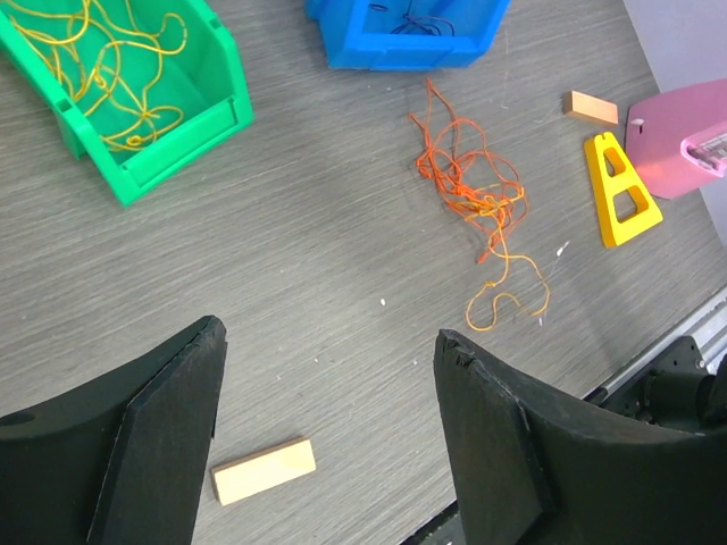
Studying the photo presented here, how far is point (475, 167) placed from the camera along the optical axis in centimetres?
51.2

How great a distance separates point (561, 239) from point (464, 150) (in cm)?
15.2

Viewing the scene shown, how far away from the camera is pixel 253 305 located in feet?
1.273

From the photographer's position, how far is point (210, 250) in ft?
1.243

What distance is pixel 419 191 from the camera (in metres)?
0.476

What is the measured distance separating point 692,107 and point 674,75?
0.508 feet

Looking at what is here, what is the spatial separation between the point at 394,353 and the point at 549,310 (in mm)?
194

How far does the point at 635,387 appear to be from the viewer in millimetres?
557

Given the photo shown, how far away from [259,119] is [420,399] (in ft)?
0.926

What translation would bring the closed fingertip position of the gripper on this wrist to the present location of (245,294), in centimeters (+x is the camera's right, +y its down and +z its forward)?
(-8.3, -0.1, 23.7)

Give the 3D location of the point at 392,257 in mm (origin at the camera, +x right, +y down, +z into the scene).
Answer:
(26, -14, 451)

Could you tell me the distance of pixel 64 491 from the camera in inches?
2.33

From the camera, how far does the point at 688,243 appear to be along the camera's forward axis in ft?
2.149

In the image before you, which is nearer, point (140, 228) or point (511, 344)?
point (140, 228)

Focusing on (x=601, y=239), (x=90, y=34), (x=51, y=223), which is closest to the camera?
(x=51, y=223)

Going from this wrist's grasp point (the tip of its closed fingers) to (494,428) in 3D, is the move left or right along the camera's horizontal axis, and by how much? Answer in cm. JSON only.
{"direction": "right", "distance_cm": 3.5}

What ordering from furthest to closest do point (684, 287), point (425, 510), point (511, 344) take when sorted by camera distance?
1. point (684, 287)
2. point (511, 344)
3. point (425, 510)

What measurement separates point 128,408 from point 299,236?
339 millimetres

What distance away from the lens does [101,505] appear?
0.227 feet

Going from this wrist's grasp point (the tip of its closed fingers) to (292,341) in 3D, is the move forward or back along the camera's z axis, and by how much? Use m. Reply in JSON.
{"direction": "forward", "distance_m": 0.249}

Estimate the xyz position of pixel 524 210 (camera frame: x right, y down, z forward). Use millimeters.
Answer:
(171, -66, 534)

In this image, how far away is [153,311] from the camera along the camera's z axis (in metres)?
0.354

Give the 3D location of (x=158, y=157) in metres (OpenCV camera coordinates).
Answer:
(-0.141, -0.079, 0.330)

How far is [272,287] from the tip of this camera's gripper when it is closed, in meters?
0.256

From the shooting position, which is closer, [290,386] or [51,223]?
[51,223]

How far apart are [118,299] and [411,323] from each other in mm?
246

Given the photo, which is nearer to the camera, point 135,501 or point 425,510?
point 135,501
